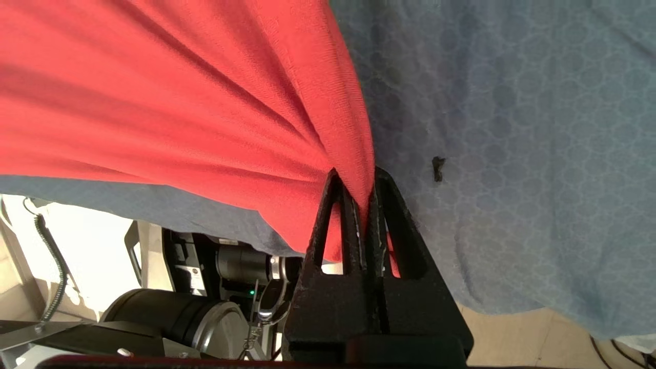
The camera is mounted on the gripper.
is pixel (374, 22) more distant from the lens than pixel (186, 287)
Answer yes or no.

no

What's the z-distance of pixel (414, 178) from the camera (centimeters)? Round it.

13 cm

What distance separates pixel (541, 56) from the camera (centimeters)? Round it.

9 cm

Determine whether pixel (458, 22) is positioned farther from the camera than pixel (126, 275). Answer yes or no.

no

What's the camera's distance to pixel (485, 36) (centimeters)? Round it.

9 cm

